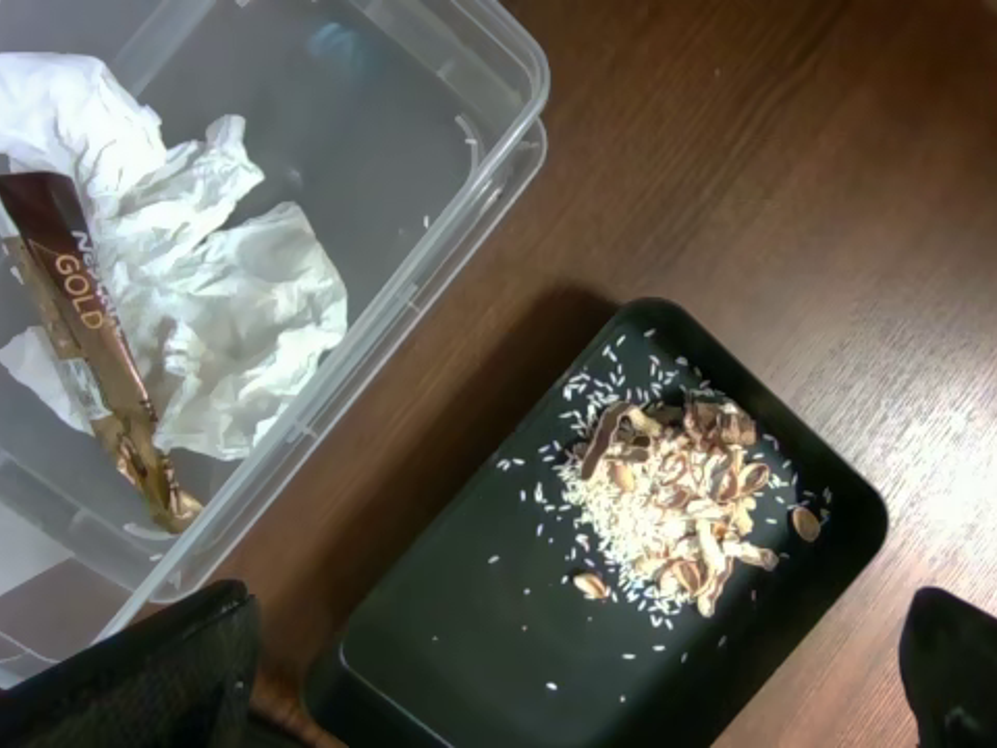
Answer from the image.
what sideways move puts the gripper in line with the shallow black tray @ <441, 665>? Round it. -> 7 cm to the left, approximately.
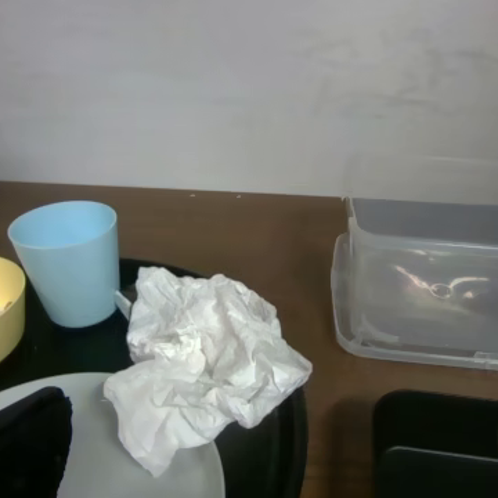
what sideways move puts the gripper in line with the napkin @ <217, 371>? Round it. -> 4 cm to the left, approximately.
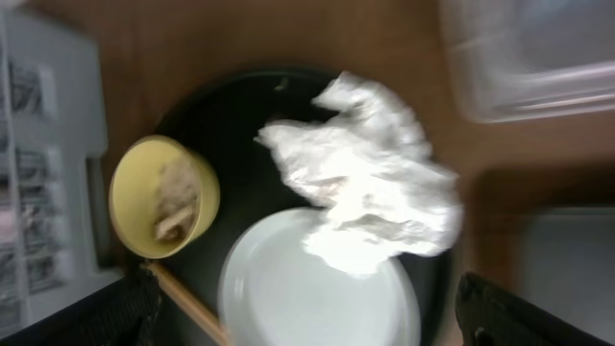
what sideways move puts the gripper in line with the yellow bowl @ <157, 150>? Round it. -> 16 cm to the left, approximately.
